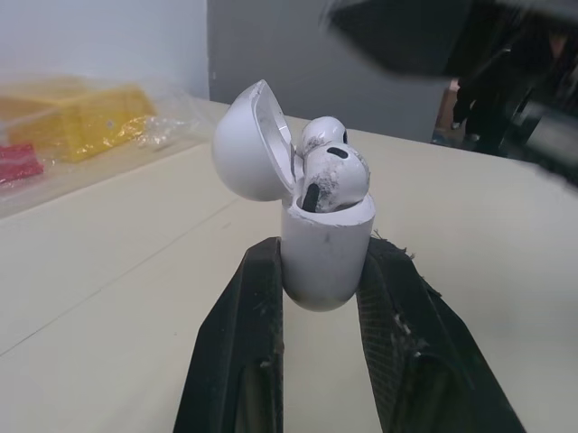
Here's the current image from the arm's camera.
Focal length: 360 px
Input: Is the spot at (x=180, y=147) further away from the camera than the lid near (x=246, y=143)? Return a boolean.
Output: true
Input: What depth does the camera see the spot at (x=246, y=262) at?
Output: about 3.1 inches
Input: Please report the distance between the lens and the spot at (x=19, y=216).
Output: about 13.1 inches
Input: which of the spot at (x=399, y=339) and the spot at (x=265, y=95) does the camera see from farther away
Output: the spot at (x=265, y=95)
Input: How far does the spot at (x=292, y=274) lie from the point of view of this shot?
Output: about 3.2 inches
